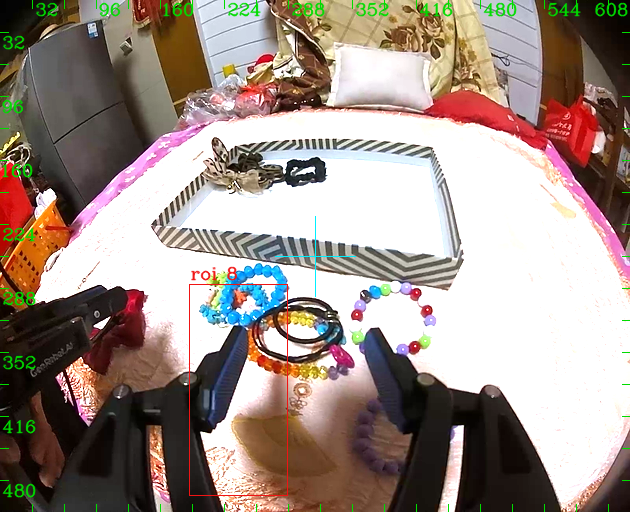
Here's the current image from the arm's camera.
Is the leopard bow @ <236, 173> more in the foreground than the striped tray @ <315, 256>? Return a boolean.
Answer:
false
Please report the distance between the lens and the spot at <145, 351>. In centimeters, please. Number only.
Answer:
18.0
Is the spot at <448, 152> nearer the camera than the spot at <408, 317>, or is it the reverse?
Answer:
spot at <408, 317>
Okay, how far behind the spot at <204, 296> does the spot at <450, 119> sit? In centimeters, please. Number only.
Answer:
24.0
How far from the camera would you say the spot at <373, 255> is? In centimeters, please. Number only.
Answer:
17.2
